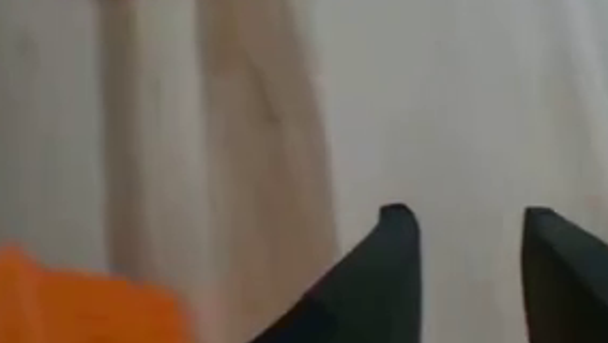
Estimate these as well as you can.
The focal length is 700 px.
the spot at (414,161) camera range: 17.9 centimetres
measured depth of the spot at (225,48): 21.6 centimetres
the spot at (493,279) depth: 16.5 centimetres
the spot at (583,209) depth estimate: 15.3 centimetres
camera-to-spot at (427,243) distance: 17.5 centimetres
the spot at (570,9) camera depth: 15.6 centimetres
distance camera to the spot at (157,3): 23.4 centimetres
